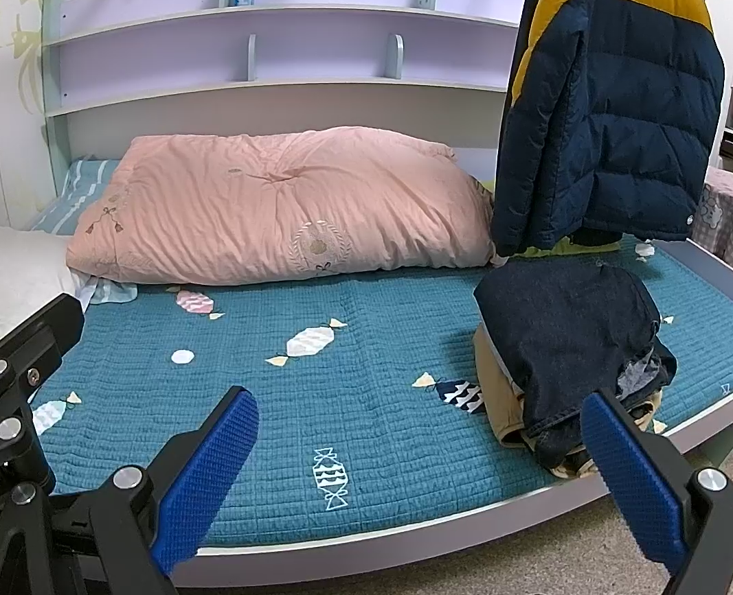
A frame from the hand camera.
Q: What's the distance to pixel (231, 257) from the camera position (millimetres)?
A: 844 millimetres
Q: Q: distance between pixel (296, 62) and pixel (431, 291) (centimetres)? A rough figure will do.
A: 87 centimetres
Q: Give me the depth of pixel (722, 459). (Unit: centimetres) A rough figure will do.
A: 85 centimetres
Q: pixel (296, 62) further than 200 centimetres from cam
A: no
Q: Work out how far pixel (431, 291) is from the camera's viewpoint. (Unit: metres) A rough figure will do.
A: 0.92 metres
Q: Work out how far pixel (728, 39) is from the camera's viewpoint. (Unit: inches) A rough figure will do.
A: 46 inches
